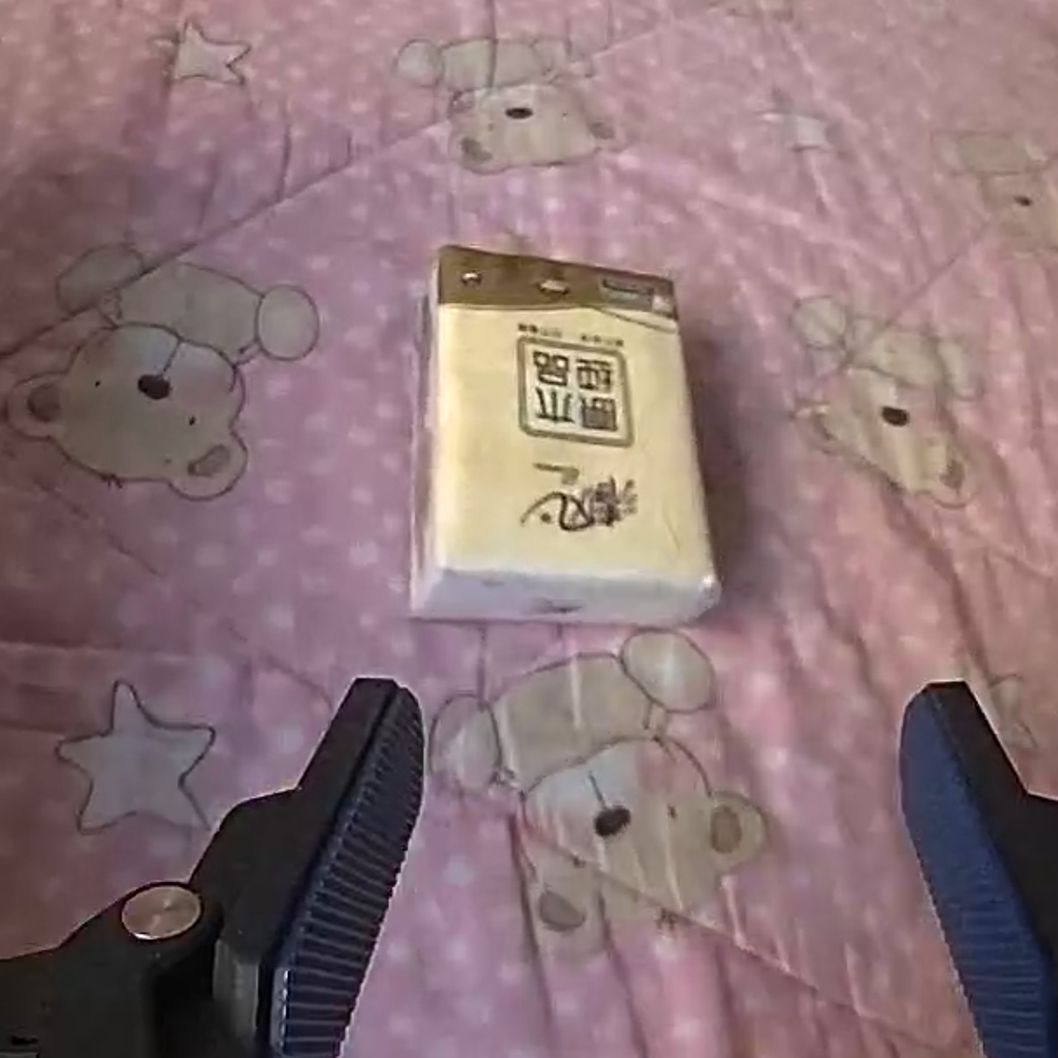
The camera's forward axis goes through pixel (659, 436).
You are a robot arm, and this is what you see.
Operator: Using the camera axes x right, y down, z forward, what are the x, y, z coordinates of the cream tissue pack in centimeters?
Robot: [-1.7, 0.3, 19.9]
